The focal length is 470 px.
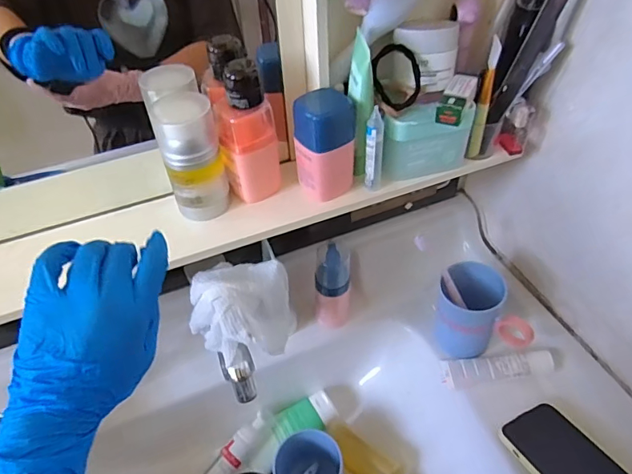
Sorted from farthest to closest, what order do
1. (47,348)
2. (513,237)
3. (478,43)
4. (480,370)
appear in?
(513,237) > (480,370) > (478,43) > (47,348)

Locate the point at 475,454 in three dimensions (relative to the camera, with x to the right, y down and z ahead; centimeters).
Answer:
(19.3, 26.4, 57.9)

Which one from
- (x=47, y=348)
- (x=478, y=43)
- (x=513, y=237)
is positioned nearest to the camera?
(x=47, y=348)

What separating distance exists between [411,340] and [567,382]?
0.632ft

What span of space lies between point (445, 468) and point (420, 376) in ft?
0.37

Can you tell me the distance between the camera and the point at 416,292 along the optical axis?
0.67 m

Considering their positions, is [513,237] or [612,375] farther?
[513,237]

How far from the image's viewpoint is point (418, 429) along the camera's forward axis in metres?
0.63

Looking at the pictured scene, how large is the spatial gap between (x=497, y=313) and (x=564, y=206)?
149 millimetres

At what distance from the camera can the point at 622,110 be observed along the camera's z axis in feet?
1.49

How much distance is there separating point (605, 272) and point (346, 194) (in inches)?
12.07

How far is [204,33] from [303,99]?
51.4 centimetres

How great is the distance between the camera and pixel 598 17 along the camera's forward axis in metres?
0.45

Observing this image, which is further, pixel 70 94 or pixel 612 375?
pixel 70 94

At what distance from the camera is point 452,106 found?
0.45m

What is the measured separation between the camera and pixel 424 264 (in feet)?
2.20

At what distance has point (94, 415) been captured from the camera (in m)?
0.28

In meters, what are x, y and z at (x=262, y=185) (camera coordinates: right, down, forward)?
(-0.058, -0.055, 0.506)

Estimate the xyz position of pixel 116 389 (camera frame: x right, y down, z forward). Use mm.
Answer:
(-126, 96, 295)

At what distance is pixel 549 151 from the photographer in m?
0.56

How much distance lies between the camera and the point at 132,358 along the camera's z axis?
0.980 feet

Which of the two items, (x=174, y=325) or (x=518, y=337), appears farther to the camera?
(x=174, y=325)

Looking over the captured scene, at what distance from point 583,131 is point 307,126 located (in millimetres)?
293
